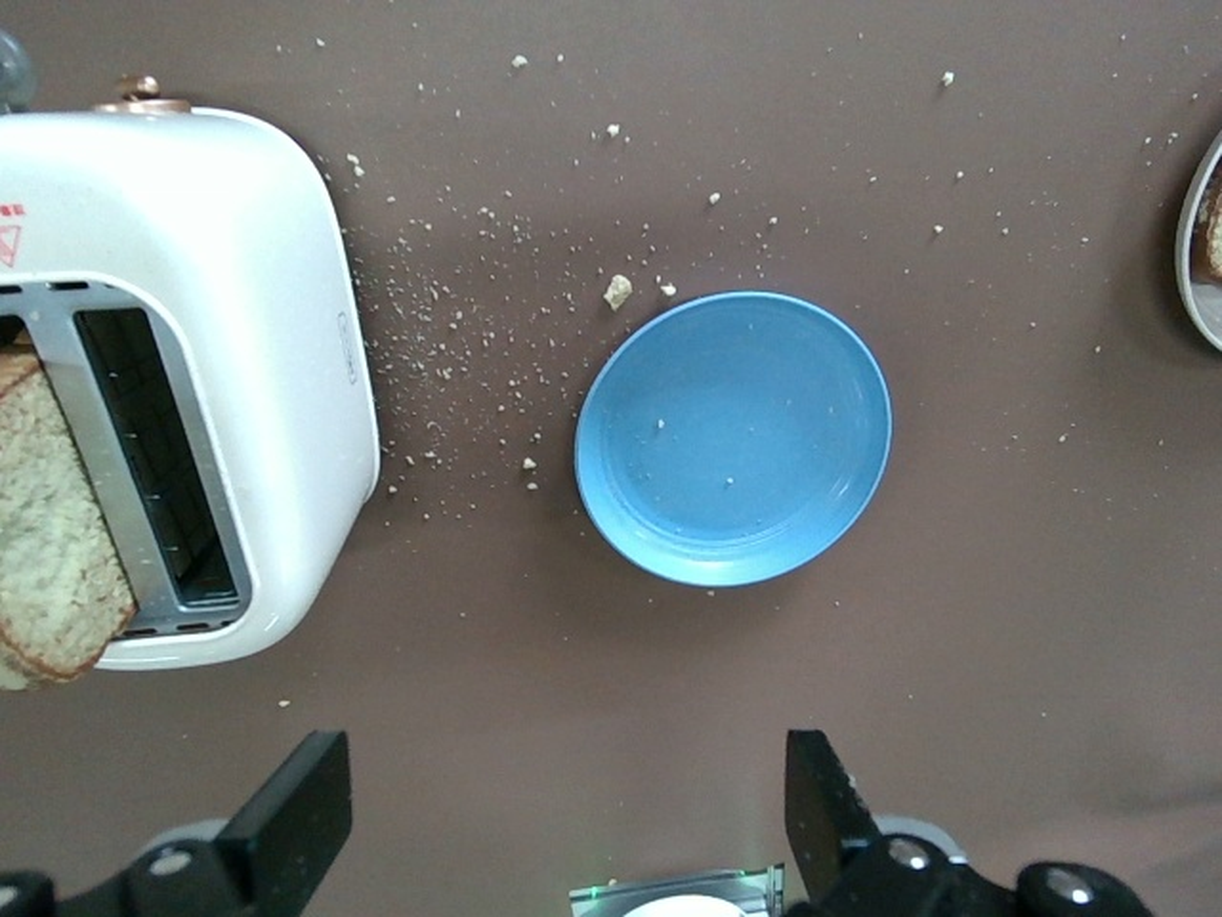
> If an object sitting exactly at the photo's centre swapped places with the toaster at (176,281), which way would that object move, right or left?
Left
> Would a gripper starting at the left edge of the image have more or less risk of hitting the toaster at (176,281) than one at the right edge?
More
